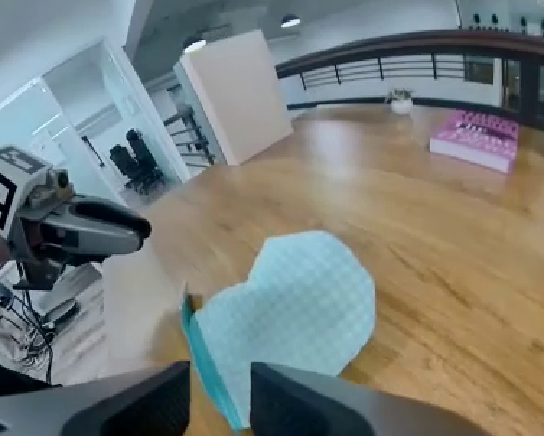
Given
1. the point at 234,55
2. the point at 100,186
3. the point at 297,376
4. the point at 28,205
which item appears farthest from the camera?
the point at 100,186

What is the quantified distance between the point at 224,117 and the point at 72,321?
2127 mm

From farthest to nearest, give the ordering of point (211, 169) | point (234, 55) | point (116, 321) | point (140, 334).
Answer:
1. point (211, 169)
2. point (234, 55)
3. point (116, 321)
4. point (140, 334)

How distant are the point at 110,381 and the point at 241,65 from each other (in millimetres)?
673

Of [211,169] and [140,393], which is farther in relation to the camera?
[211,169]

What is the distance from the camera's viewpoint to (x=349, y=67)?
5.096 meters

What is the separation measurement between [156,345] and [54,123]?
3046 mm

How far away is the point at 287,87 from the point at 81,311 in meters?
7.001

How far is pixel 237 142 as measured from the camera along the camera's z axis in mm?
597

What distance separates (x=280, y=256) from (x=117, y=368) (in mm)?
251

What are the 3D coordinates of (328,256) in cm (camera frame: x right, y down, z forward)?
(4.9, 3.2, 18.8)

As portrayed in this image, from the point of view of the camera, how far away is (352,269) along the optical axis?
179 millimetres

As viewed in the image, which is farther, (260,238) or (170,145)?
(170,145)

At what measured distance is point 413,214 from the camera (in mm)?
281

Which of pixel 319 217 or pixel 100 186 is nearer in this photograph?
pixel 319 217

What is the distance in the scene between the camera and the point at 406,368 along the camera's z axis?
0.143 metres

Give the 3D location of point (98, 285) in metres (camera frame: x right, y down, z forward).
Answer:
(-1.657, 0.613, 1.619)

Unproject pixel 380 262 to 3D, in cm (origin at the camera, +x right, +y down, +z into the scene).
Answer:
(12.2, 4.6, 23.7)

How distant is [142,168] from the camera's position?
3.475 meters

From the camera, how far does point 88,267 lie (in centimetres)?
196.4

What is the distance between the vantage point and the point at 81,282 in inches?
69.54

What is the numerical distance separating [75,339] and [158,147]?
265.5cm

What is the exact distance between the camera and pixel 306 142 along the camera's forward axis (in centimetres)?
60.0
